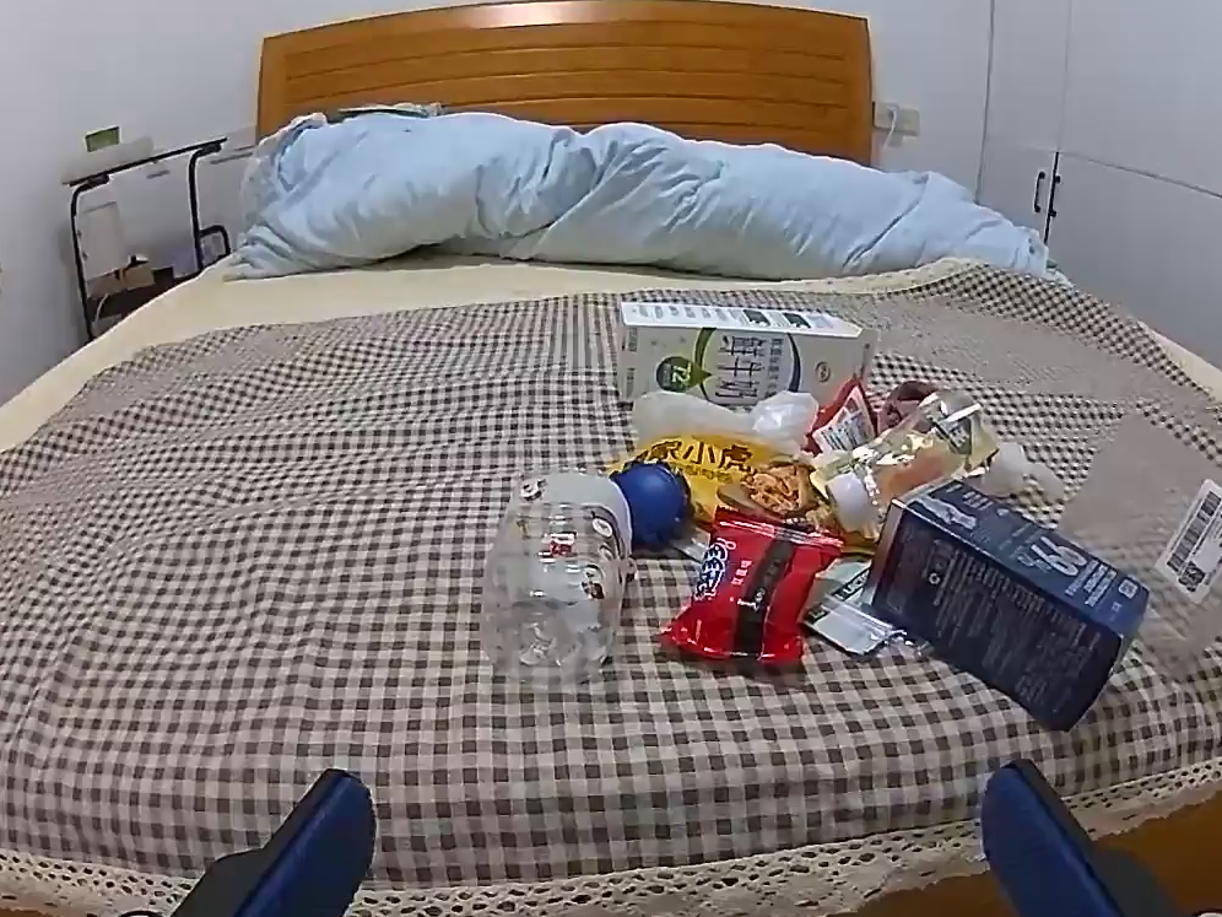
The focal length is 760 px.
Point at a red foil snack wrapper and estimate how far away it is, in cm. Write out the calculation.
Position in the image: (757, 571)
Endpoints: (700, 571), (804, 611)
Apparent size = sqrt((804 - 700)**2 + (611 - 571)**2) = 111 px
Actual size ~ 5.6 cm
Depth = focal length * actual size / apparent size = 760 * 5.6 / 111 = 38.3 cm
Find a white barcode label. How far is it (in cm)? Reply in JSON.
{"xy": [1214, 527], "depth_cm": 36.7}
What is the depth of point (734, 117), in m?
1.96
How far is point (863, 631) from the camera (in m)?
0.38
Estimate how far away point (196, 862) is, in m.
0.26
